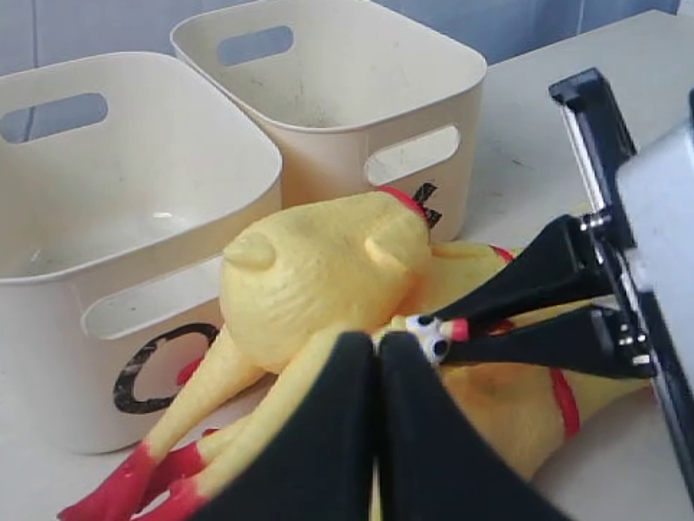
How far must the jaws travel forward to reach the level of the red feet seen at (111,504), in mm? approximately 133 mm
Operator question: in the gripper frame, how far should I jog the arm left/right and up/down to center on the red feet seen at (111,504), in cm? left by 11.0 cm, down by 15.5 cm
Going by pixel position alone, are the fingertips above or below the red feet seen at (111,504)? above
